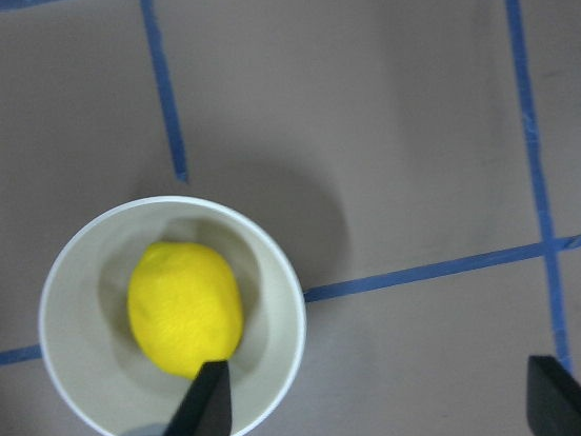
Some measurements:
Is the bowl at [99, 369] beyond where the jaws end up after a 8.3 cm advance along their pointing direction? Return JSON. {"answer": true}
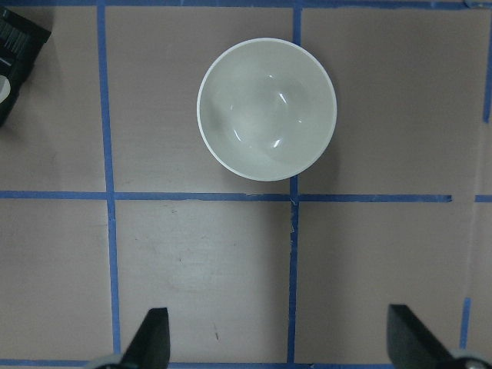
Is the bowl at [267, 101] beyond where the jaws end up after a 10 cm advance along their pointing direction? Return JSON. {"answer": true}
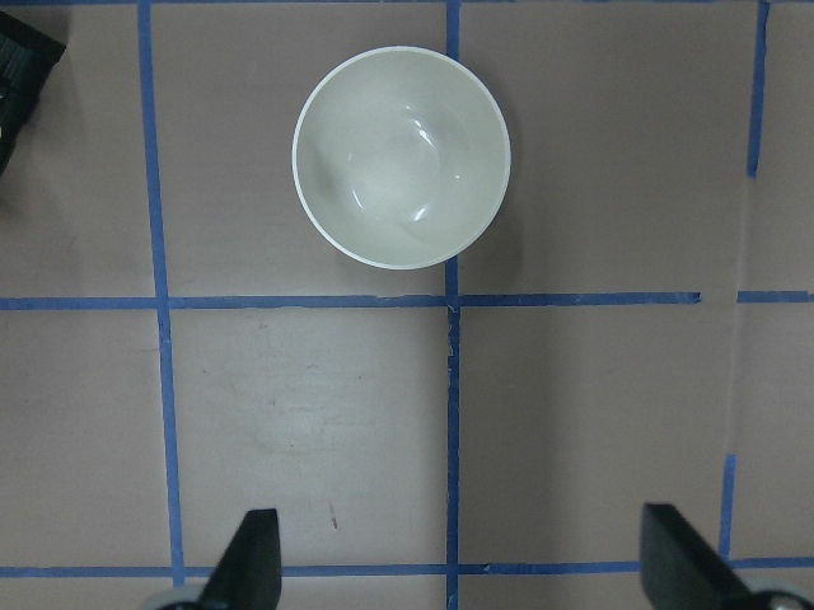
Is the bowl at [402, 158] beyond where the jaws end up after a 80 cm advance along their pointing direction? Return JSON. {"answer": false}
